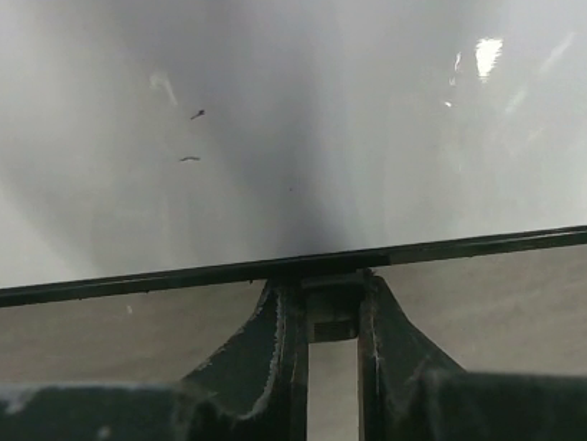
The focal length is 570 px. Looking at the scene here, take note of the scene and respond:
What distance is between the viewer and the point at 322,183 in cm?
12.7

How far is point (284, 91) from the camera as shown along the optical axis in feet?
0.407

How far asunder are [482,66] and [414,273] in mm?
58

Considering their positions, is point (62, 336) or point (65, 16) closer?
point (65, 16)

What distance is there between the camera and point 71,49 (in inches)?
4.93

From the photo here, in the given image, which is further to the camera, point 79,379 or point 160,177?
point 79,379

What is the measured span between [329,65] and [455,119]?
0.102 feet

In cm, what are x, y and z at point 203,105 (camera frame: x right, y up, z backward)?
(-1.9, 2.5, -12.5)

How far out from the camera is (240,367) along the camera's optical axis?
88 millimetres

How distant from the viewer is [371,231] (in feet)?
0.428

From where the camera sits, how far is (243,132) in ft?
0.412

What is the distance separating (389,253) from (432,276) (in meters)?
0.026

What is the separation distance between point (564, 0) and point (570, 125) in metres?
0.028

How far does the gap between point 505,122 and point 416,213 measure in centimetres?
2.9

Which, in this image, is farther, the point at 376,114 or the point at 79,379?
the point at 79,379

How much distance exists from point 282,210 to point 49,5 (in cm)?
6.5

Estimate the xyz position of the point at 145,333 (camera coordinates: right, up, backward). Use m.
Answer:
(-0.040, -0.031, -0.156)

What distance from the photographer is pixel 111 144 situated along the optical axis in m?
0.128

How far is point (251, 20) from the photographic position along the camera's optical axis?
0.400ft

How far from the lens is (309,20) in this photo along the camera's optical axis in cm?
12.1

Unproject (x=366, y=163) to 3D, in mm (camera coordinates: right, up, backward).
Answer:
(17, 13, -127)
